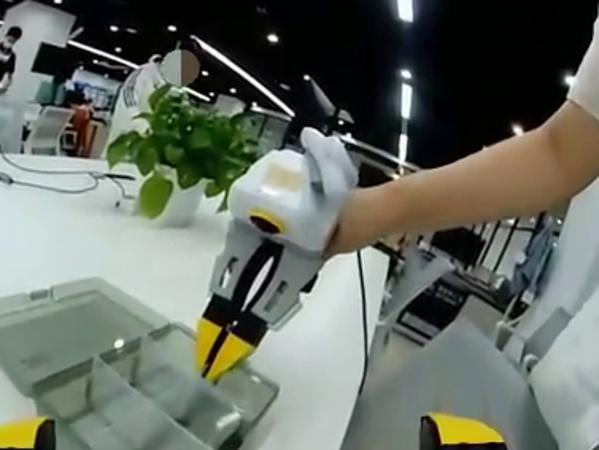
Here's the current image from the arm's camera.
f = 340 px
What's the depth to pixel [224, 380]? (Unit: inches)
10.4 inches.
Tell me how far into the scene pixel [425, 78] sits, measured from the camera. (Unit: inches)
151.7 inches.
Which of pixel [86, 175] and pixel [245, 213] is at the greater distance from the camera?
Pixel [86, 175].
